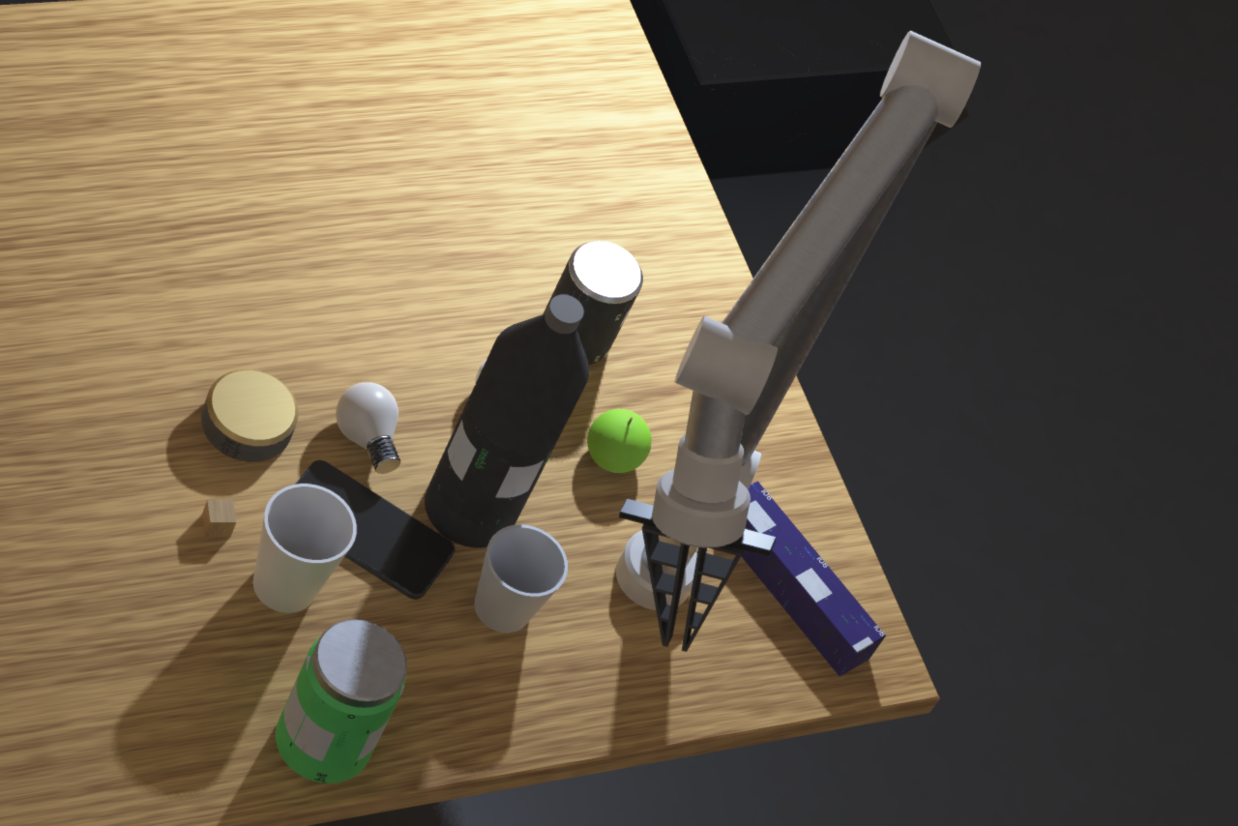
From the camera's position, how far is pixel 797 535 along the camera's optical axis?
2.972 m

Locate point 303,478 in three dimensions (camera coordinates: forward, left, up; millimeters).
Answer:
(2882, 288, -59)

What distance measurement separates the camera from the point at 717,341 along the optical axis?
93.33 inches

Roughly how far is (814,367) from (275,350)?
1.547 m

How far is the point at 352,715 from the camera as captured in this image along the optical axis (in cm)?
261.8

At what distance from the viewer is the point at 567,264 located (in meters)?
3.005

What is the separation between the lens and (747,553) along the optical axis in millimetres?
2984

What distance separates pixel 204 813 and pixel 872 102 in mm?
2130

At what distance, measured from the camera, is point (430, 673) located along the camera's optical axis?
110.74 inches

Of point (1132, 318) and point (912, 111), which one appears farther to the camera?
point (1132, 318)

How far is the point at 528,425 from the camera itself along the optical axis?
2.753 m

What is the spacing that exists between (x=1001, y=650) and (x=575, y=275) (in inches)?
55.47

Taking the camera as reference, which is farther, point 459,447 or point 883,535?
point 883,535

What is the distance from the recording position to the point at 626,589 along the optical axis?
9.577 feet

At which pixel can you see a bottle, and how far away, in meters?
[509, 426], 2.759 meters

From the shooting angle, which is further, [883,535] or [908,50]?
[883,535]

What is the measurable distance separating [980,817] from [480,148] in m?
1.301

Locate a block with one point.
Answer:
(219,517)

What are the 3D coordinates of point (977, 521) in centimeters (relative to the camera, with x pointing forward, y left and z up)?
(432.3, -49.0, -14.9)
